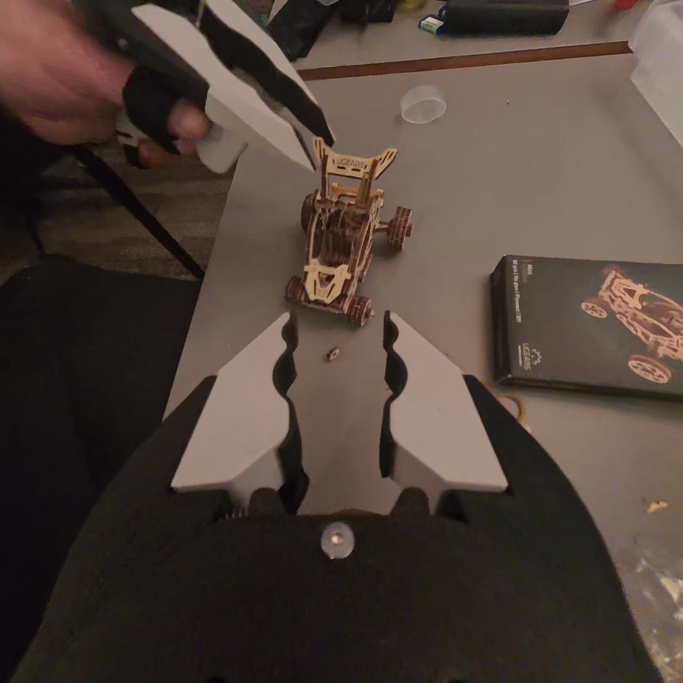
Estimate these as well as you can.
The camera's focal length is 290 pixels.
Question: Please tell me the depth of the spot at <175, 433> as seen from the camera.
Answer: about 0.072m

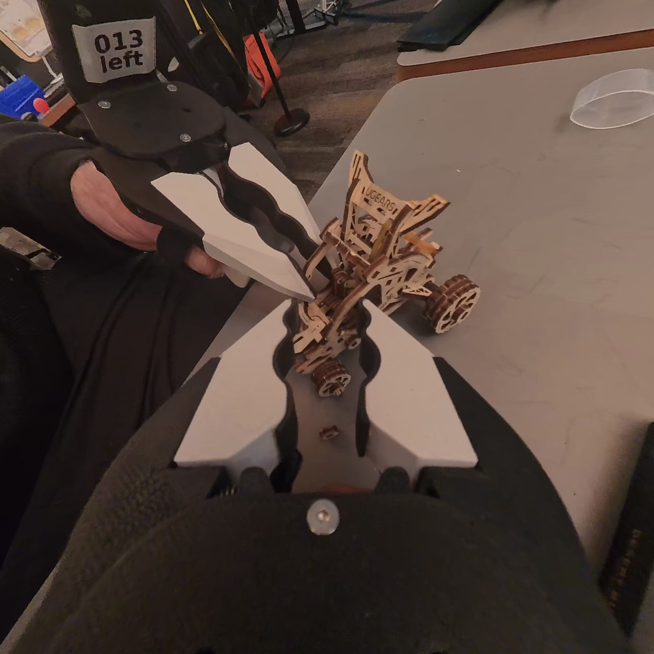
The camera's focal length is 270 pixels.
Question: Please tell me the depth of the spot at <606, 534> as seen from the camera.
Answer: about 0.107m

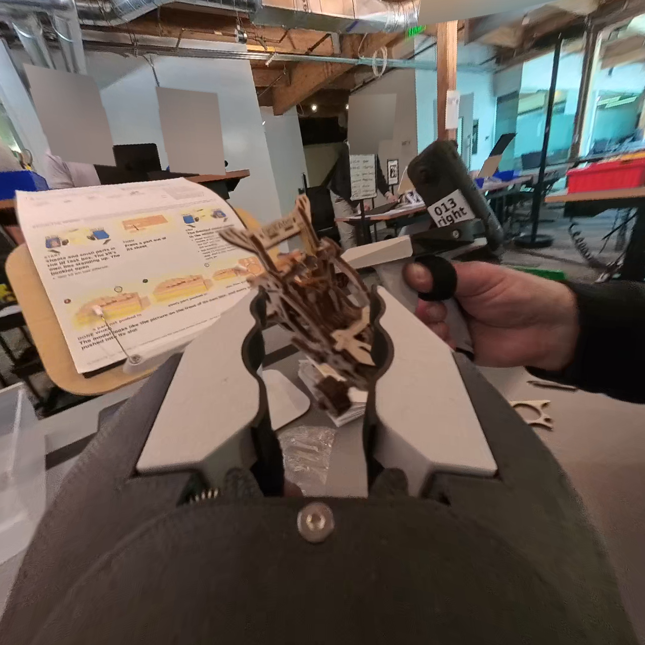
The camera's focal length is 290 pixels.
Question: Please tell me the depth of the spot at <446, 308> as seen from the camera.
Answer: about 0.244m

